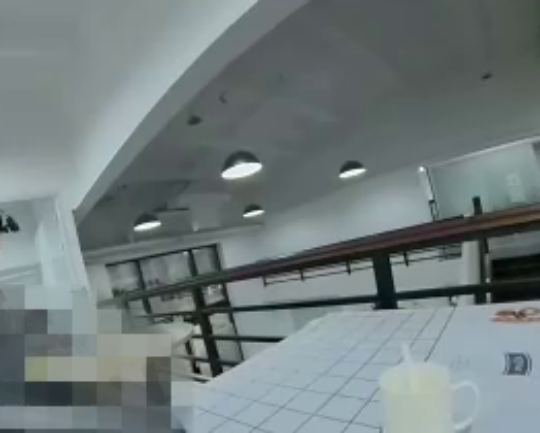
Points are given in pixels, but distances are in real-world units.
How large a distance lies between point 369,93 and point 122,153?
4.299m

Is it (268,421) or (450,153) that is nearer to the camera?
(268,421)

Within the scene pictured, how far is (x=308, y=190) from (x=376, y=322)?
619.1cm

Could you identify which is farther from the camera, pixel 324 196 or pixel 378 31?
pixel 324 196

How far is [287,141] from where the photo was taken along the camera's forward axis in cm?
611.8

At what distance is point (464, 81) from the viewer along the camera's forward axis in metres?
4.854

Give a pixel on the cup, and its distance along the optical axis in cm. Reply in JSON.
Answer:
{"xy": [423, 411], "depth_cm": 26.7}

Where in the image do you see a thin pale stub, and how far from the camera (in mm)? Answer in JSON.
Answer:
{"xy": [409, 365], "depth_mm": 334}

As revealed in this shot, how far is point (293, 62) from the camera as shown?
4039 mm

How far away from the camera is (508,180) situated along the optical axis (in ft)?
16.761

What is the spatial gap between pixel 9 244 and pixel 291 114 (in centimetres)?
449.1

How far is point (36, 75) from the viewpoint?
277.1cm

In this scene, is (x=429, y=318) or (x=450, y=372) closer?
(x=450, y=372)

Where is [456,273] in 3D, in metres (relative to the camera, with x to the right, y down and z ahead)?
(3.195, 0.839, 4.932)

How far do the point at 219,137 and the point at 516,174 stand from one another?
5.190m

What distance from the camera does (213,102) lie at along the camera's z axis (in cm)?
432.0

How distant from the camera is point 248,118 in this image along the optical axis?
197.88 inches

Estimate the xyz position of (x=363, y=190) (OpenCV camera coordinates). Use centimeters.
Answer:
(190.0, -55.3, 641.5)

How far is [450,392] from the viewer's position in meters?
0.276
